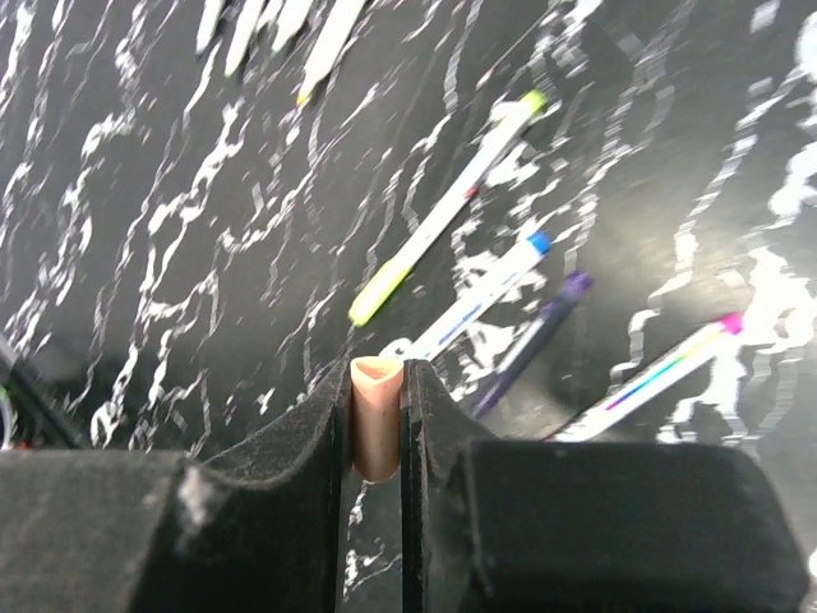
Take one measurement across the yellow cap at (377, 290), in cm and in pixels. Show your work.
Physical span ≈ 4.0 cm
Endpoints: (351, 321), (399, 265)
Apparent span = √((399 - 351)² + (321 - 265)²) = 74 px
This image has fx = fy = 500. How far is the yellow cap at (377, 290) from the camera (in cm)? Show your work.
Depth = focal length × physical span / apparent span = 500 × 4.0 / 74 = 27.0 cm
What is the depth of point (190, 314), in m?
0.34
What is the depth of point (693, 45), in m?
0.21
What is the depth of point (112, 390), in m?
0.38
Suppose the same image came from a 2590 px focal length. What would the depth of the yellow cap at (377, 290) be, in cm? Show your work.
Depth = focal length × physical span / apparent span = 2590 × 4.0 / 74 = 140.0 cm
